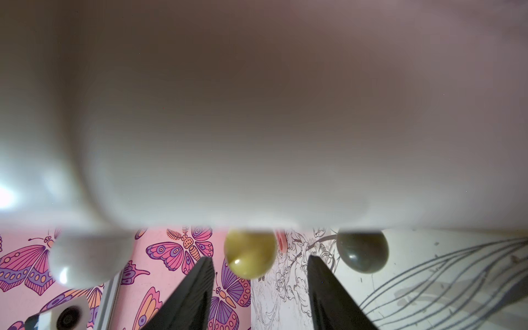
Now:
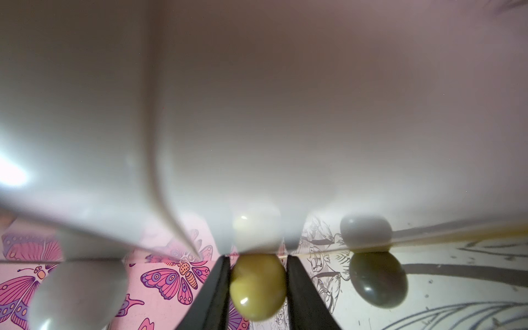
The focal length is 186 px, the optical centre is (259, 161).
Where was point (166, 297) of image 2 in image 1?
[170, 268]
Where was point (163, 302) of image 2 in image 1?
[167, 273]
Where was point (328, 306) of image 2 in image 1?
[330, 267]
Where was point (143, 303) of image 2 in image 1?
[148, 273]
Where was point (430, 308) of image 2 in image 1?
[439, 255]
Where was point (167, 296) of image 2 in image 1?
[171, 268]
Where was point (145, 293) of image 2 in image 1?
[151, 264]
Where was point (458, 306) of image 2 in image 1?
[472, 249]
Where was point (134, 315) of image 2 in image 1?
[140, 283]
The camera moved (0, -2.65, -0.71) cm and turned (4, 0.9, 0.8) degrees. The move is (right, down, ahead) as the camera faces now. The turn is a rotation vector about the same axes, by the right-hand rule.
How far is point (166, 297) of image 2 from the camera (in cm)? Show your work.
Same point in image 1: (170, 268)
Lens distortion: small, but non-square pixels can throw off triangulation
Depth by eye ≈ 56.9 cm
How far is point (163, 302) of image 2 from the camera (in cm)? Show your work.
Same point in image 1: (167, 273)
Lens distortion: small, but non-square pixels can throw off triangulation
Depth by eye ≈ 56.2 cm
